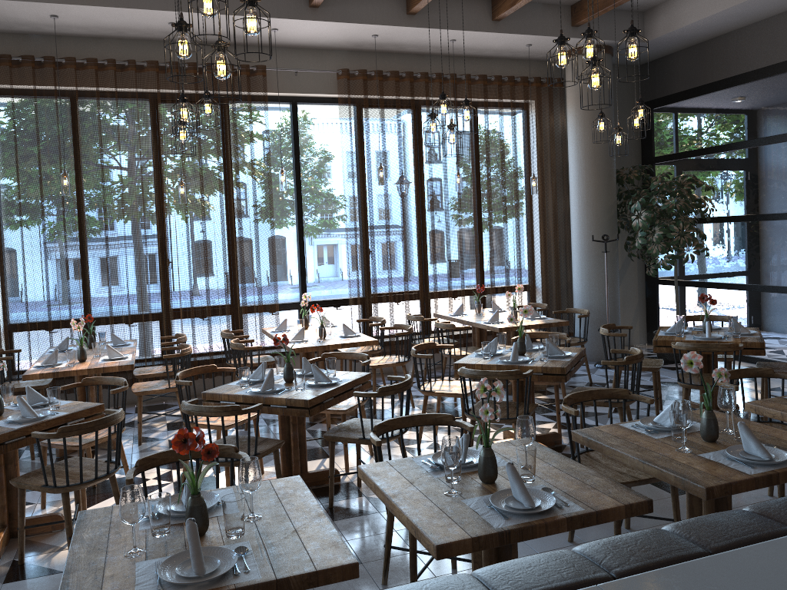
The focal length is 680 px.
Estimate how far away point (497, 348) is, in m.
5.441
